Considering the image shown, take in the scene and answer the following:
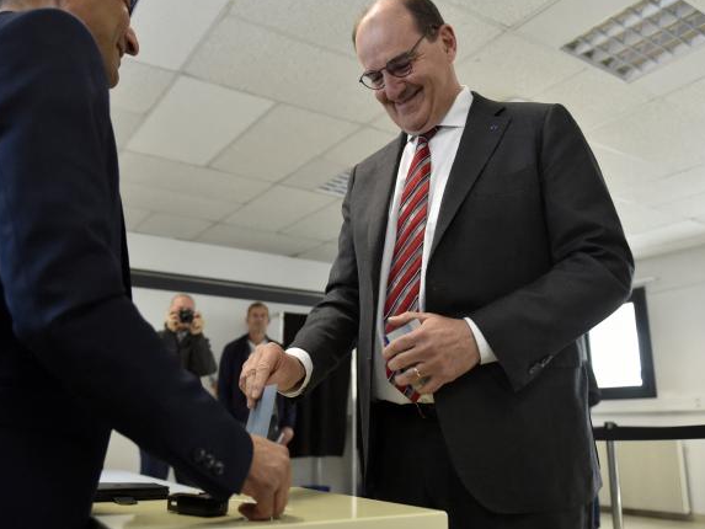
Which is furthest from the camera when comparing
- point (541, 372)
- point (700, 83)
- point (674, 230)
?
point (674, 230)

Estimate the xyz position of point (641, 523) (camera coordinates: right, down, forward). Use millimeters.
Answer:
(2777, 2488, 6426)

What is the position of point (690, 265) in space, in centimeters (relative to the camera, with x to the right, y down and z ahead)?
(361, 0, 707)

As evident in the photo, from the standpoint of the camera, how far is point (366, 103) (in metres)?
3.94

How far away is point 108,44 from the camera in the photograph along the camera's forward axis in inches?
39.8

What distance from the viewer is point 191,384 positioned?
0.66m

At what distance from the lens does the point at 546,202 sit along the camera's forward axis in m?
1.06

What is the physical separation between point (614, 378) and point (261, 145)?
5.14m

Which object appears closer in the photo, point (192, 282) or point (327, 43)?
point (327, 43)

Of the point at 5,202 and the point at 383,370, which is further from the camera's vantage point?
the point at 383,370

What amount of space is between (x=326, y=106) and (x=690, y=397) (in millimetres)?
5078

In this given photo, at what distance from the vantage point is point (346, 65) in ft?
11.6

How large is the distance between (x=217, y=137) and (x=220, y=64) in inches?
36.8

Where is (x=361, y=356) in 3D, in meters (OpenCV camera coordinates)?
(0.01, 0.16, 1.14)

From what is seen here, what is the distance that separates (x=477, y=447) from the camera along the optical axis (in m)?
0.95

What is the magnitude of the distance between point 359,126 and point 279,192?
1.40m

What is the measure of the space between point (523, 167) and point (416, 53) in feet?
1.17

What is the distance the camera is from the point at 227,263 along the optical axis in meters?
7.18

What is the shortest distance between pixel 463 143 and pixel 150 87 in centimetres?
307

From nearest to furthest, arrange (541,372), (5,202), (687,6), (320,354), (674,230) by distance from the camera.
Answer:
1. (5,202)
2. (541,372)
3. (320,354)
4. (687,6)
5. (674,230)

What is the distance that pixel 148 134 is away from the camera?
14.4 feet

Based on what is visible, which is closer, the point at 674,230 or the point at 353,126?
the point at 353,126

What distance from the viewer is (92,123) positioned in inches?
26.6
